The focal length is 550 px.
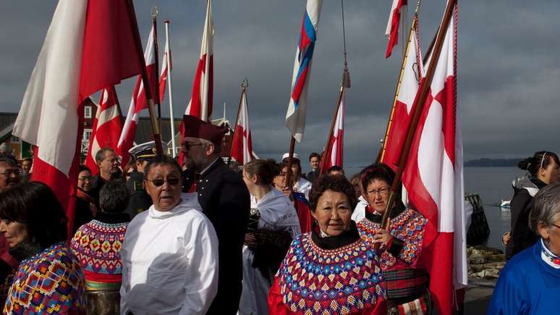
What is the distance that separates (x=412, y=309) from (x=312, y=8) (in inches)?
190

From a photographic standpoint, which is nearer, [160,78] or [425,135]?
[425,135]

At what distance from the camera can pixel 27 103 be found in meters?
4.21

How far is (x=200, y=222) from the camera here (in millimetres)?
3664

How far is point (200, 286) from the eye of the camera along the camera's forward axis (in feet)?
11.7

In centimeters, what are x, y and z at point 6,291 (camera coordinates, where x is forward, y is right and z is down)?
(316, -158, 77)

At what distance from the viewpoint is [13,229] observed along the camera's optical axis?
114 inches

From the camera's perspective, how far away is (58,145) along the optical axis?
13.5 ft

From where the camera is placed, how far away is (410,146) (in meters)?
4.45

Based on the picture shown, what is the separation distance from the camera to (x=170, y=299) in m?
3.63

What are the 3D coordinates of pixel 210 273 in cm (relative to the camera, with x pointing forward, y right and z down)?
(357, -46, 76)

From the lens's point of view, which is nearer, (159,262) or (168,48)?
(159,262)

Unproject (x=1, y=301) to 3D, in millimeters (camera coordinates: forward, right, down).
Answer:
(3143, -1603, 827)

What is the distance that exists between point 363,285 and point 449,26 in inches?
100

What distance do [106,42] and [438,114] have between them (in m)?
2.80

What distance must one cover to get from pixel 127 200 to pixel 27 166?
23.6 feet

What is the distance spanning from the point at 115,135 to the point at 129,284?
6.09m

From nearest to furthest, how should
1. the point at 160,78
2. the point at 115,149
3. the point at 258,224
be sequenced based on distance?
the point at 258,224, the point at 115,149, the point at 160,78

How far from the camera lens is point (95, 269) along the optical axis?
4625mm

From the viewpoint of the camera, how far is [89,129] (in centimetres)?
4638

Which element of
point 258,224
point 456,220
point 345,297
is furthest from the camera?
point 258,224

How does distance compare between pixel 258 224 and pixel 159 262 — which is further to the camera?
pixel 258 224

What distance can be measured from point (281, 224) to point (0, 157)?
122 inches
